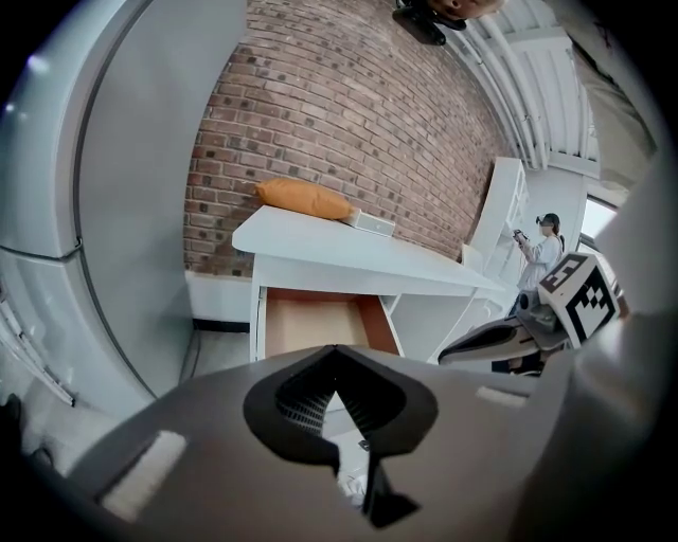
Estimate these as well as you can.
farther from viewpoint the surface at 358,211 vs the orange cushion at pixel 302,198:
the surface at 358,211
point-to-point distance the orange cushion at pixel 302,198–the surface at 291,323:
43.3 centimetres
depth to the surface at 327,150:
64.1 centimetres
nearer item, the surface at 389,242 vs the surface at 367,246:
the surface at 367,246
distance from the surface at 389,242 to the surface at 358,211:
19.7 centimetres
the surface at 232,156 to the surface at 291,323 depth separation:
14.1 centimetres
